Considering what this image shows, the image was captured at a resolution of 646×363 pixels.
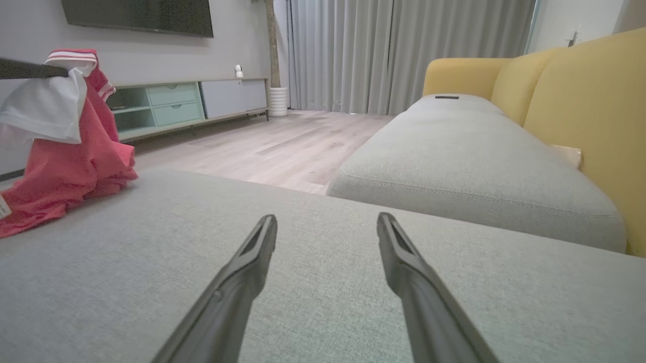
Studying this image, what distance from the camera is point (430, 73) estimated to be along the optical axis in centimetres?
244.8

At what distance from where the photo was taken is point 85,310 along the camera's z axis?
0.175m

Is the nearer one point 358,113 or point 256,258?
point 256,258

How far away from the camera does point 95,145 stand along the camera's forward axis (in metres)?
0.321

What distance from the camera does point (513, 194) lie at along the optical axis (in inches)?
17.31

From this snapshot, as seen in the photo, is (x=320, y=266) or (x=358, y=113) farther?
(x=358, y=113)

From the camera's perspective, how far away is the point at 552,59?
1018 mm

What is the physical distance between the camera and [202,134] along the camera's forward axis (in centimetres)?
245.9

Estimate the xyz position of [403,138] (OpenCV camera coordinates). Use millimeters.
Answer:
(226, -178, 700)

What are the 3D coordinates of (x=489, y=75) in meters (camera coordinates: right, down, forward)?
(1.483, -1.124, 2.170)

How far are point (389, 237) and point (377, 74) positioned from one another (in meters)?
3.820

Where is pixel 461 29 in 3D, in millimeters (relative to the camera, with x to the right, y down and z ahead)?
(1612, -2016, 2829)

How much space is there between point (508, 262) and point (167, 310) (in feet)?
0.925

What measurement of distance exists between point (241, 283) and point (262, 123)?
318.7cm

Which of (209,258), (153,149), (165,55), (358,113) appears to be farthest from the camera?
(358,113)

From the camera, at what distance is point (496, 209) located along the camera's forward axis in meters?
0.441

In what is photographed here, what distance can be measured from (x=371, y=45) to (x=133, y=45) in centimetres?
268.9

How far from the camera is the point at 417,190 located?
1.614ft

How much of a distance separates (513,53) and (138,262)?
12.579ft

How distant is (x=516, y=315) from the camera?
0.543 feet

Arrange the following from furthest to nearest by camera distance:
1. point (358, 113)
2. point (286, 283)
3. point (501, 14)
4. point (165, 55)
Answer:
point (358, 113) > point (501, 14) > point (165, 55) > point (286, 283)

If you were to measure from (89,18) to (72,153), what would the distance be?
84.41 inches

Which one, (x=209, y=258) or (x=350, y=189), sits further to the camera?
(x=350, y=189)
